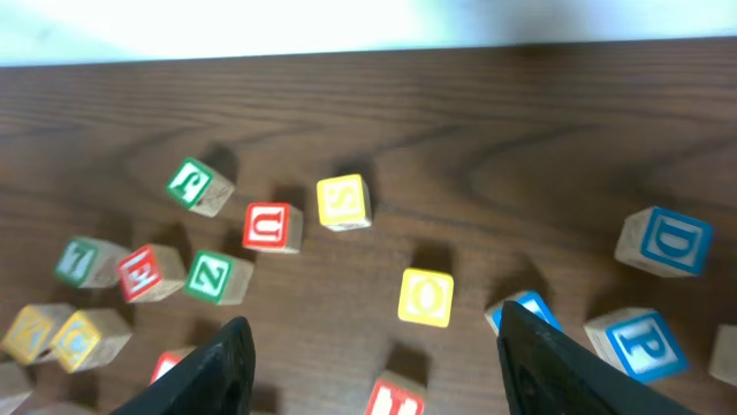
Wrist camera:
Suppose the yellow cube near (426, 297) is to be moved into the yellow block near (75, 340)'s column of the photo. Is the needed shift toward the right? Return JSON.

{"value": "no"}

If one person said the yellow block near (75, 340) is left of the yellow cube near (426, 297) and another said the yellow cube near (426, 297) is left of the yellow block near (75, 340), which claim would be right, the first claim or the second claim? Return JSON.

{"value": "the first claim"}

